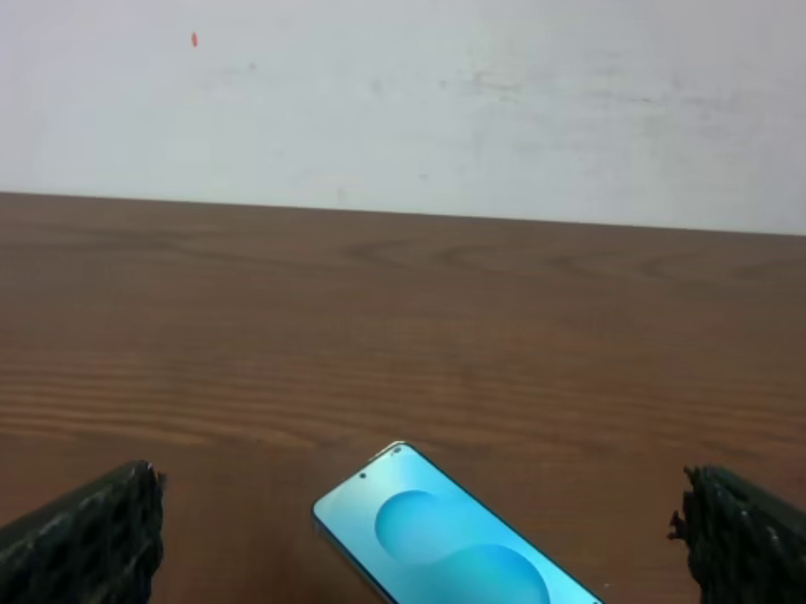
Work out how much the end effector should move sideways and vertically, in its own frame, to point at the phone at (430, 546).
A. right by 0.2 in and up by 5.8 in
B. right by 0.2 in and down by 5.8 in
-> B
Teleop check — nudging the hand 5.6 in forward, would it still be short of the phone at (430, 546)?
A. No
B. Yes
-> A
